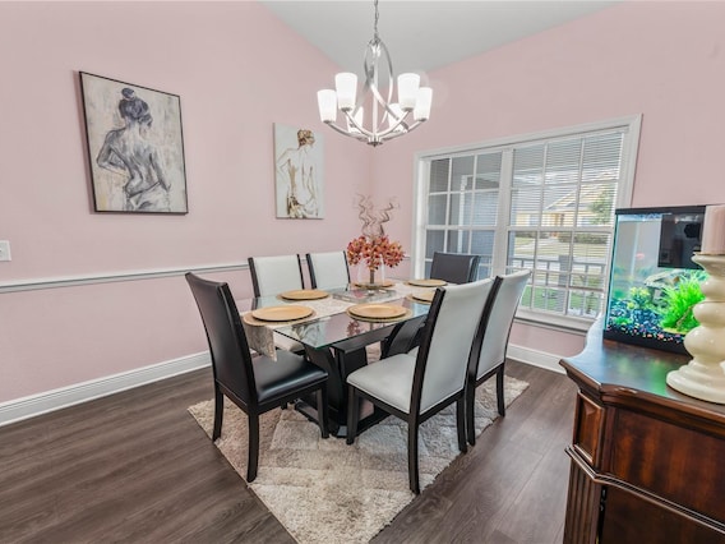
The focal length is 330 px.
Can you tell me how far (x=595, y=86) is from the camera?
2530mm

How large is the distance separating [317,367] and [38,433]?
1.73 metres

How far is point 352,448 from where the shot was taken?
1.85 metres

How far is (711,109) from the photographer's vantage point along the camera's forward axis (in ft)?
6.93

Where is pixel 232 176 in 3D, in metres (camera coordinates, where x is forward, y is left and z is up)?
(2.92, 1.14, 0.84)

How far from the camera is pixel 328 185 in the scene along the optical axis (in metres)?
3.71

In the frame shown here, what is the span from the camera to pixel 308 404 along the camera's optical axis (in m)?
2.18

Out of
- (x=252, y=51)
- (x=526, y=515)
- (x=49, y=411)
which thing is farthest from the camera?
(x=252, y=51)

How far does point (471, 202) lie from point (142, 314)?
3104mm

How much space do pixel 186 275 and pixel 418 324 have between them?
135 centimetres

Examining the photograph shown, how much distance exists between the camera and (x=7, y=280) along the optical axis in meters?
1.98

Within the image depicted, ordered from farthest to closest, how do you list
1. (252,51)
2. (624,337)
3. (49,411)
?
(252,51) > (49,411) > (624,337)

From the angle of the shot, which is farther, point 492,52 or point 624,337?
point 492,52

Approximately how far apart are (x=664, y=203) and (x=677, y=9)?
1.23 metres

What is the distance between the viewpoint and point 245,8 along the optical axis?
2840mm

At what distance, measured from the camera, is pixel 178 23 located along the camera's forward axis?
2.50m

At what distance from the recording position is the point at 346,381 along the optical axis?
1859mm

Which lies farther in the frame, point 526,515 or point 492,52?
point 492,52

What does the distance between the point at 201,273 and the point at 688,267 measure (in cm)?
296

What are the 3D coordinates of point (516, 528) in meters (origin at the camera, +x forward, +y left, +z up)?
(1.41, -0.64, -1.07)

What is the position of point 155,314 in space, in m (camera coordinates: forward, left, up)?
(2.59, 1.63, -0.33)

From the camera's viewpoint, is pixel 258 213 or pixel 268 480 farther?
pixel 258 213

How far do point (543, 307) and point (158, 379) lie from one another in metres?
3.32
